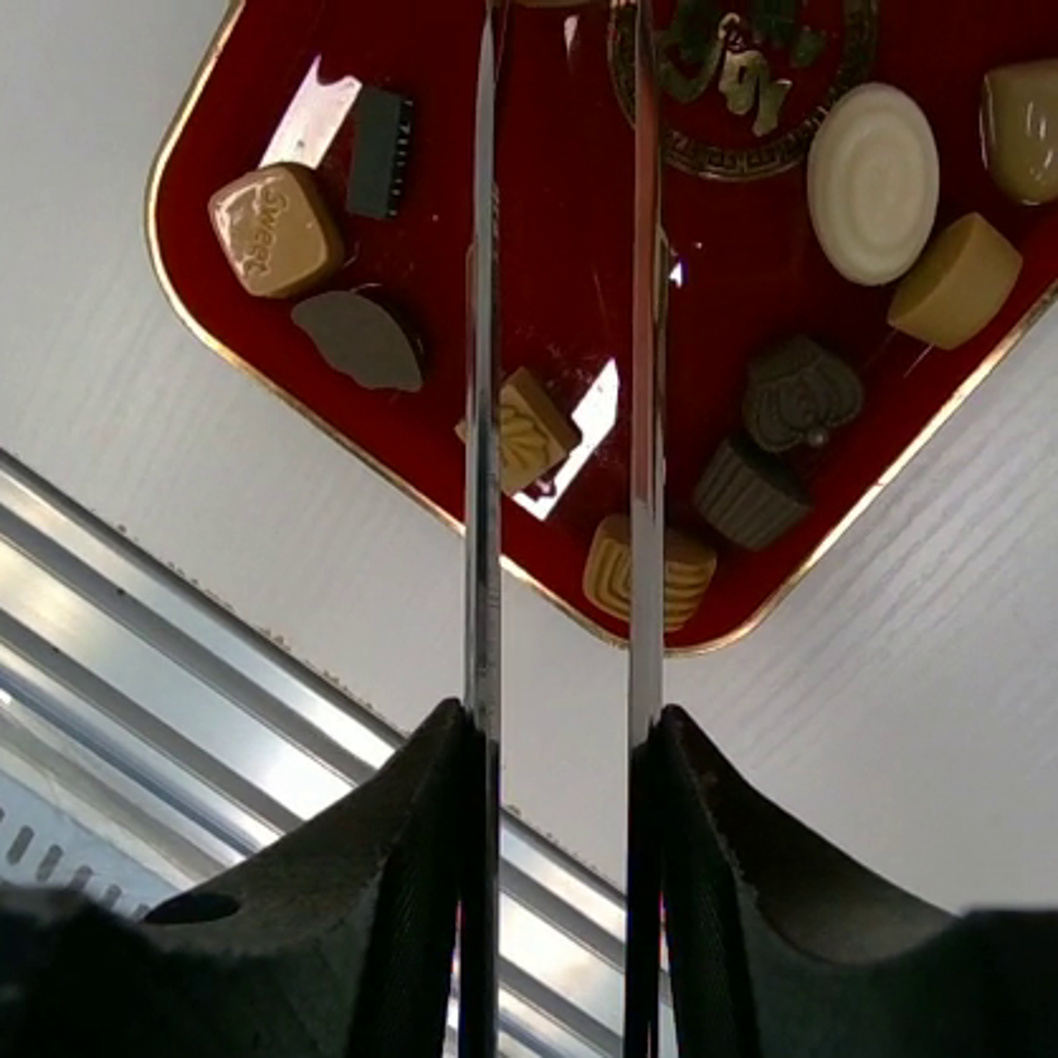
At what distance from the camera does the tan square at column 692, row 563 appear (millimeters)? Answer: 221
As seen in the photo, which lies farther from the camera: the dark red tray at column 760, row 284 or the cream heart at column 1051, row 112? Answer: dark red tray
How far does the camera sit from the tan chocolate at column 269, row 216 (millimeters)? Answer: 219
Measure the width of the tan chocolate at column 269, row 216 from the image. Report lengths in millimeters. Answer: 25
